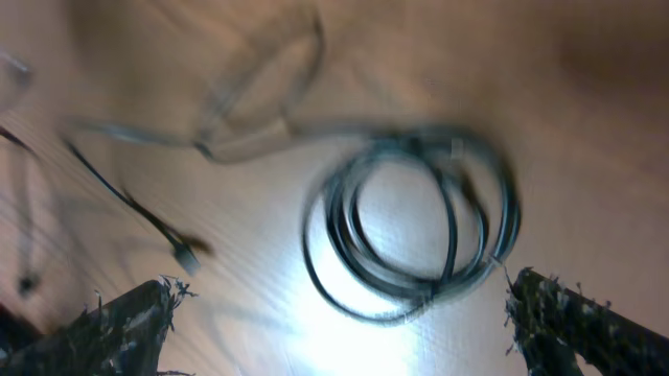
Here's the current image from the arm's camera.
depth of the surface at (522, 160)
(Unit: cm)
19.4 cm

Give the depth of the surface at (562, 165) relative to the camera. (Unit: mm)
187 mm

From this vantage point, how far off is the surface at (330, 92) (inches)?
9.1 in

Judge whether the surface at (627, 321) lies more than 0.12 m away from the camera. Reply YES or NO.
NO

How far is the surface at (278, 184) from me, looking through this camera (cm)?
25.4 cm

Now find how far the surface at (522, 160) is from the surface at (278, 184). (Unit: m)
0.161 m

